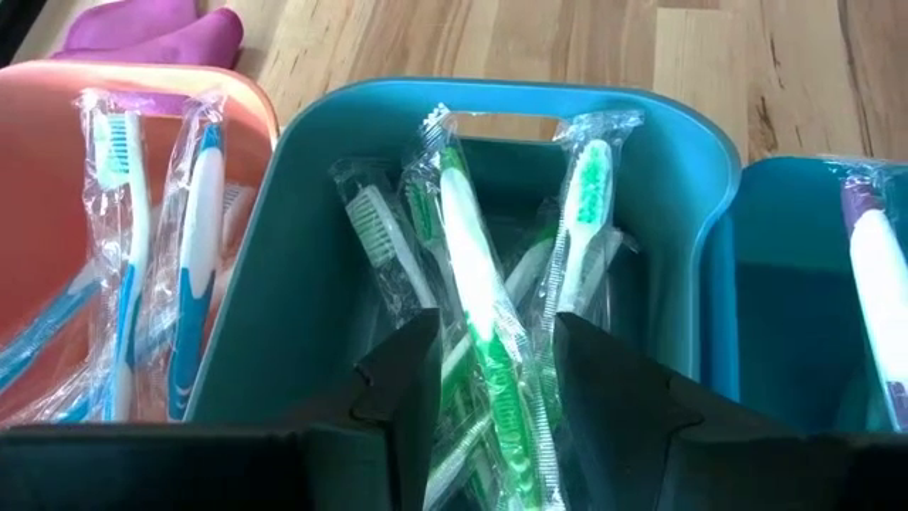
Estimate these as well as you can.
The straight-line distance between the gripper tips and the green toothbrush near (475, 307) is 0.037 meters.
